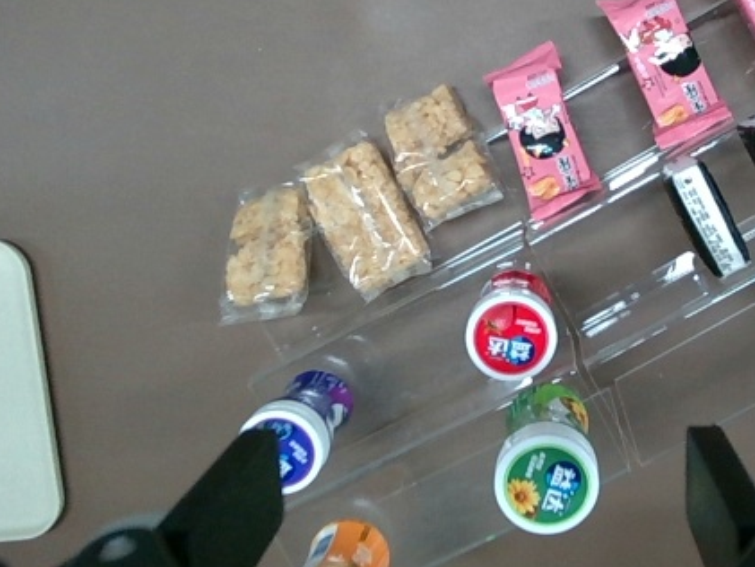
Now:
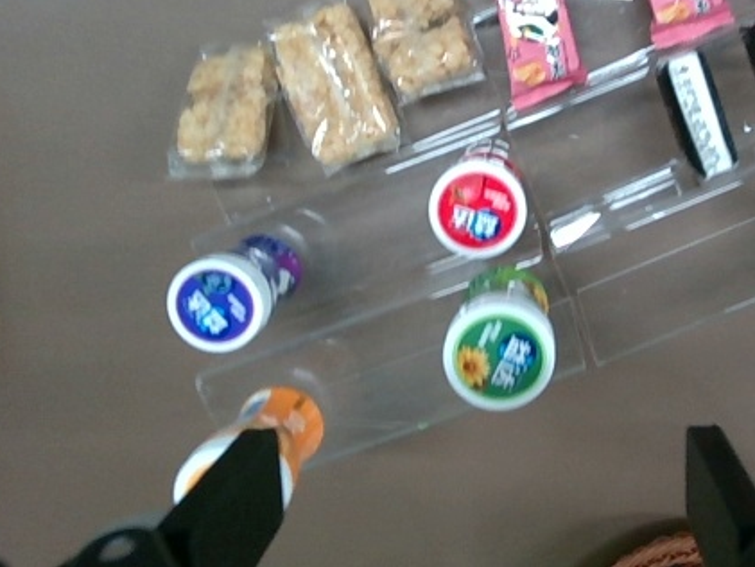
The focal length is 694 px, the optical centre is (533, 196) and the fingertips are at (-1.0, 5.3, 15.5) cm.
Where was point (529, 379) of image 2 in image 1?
[578, 502]
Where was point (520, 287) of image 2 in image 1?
[560, 408]
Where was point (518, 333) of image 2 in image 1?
[561, 462]
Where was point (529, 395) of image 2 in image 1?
[580, 515]
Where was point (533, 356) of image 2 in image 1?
[578, 480]
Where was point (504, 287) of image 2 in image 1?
[545, 411]
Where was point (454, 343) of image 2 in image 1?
[504, 476]
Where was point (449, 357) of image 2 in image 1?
[500, 489]
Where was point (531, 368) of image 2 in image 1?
[578, 492]
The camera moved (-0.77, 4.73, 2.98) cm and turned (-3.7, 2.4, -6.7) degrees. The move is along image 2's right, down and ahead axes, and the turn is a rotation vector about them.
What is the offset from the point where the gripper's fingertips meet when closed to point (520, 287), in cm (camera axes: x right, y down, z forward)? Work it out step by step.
In image 1: (560, 408)
Lens distortion: small
Without the rotation = (560, 408) rotated by (3.7, -2.4, 6.7) degrees = (509, 360)
Disparity in y = 360 - 287 = 73 px
Pixels from centre = 360 - 196 = 164 px
Depth = (focal length * move down - pixels from centre * move ahead) / disparity = (694 * 4.73 - 164 * 2.98) / 73 = (3282.62 - 488.72) / 73 = 2793.9 / 73 = 38.3 cm
Right of the camera = (x - centre x) * depth / focal length = (520 - 533) * 38.3 / 694 = -0.7 cm
Down from the camera = (y - centre y) * depth / focal length = (287 - 196) * 38.3 / 694 = 5.0 cm
From the fingertips = (right, down, depth) - fingertips = (-0.7, 5.0, 38.3) - (-1.0, 5.3, 15.5) = (0.3, -0.3, 22.8) cm
Between the fingers? no
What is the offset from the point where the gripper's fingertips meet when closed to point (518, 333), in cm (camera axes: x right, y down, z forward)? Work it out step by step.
In image 1: (561, 462)
Lens distortion: small
Without the rotation = (561, 462) rotated by (3.7, -2.4, 6.7) degrees = (504, 412)
Disparity in y = 412 - 333 = 79 px
Pixels from centre = 412 - 196 = 216 px
Depth = (focal length * move down - pixels from centre * move ahead) / disparity = (694 * 4.73 - 216 * 2.98) / 79 = (3282.62 - 643.68) / 79 = 2638.94 / 79 = 33.4 cm
Right of the camera = (x - centre x) * depth / focal length = (518 - 533) * 33.4 / 694 = -0.7 cm
Down from the camera = (y - centre y) * depth / focal length = (333 - 196) * 33.4 / 694 = 6.6 cm
From the fingertips = (right, down, depth) - fingertips = (-0.7, 6.6, 33.4) - (-1.0, 5.3, 15.5) = (0.3, 1.3, 17.9) cm
Between the fingers? no
